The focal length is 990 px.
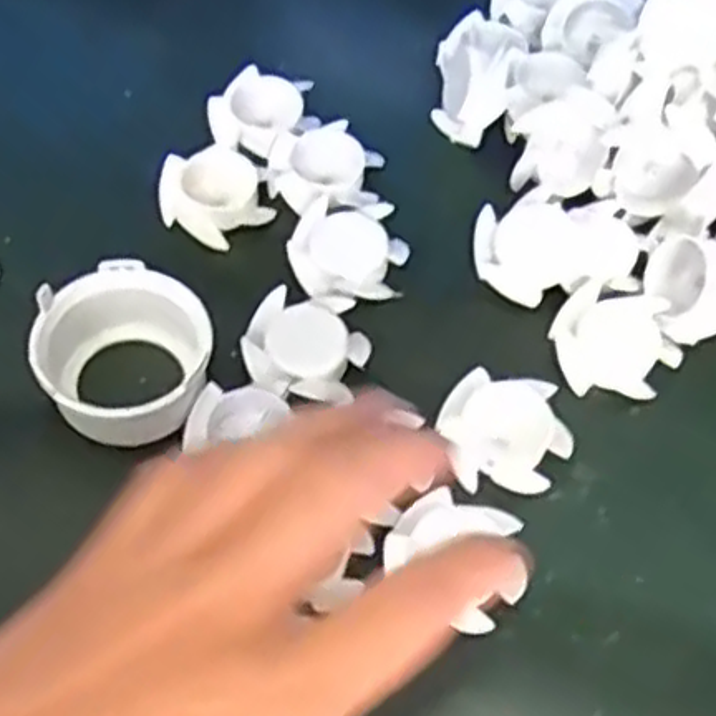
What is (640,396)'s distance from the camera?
33.2 cm

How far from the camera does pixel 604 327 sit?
0.335 m

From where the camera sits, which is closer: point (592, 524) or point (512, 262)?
point (592, 524)

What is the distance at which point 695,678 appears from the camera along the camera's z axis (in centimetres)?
28.3

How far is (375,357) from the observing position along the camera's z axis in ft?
1.091

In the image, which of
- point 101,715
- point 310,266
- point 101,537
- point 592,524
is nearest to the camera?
point 101,715

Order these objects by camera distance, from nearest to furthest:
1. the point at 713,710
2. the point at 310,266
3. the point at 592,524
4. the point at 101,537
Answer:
1. the point at 101,537
2. the point at 713,710
3. the point at 592,524
4. the point at 310,266

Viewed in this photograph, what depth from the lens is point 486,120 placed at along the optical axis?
37.6 centimetres

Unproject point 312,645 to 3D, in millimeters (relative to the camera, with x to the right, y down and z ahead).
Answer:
(-9, 59, 200)

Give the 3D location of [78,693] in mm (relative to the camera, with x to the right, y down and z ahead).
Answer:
(-54, 65, 187)

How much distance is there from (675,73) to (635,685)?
0.709ft

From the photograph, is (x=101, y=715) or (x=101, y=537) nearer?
(x=101, y=715)

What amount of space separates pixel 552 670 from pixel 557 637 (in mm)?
10

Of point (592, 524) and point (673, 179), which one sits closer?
point (592, 524)

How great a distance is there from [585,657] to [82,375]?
181 mm

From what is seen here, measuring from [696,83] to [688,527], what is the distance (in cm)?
16.0

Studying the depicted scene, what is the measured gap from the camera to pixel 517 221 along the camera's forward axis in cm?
35.4

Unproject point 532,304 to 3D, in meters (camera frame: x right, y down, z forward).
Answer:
(0.060, -0.018, 0.346)

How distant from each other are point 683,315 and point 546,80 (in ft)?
0.352

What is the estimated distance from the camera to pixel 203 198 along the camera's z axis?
0.360 metres

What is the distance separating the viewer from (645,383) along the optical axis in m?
0.335

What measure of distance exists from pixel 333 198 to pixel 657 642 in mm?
183

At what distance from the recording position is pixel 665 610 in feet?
0.971
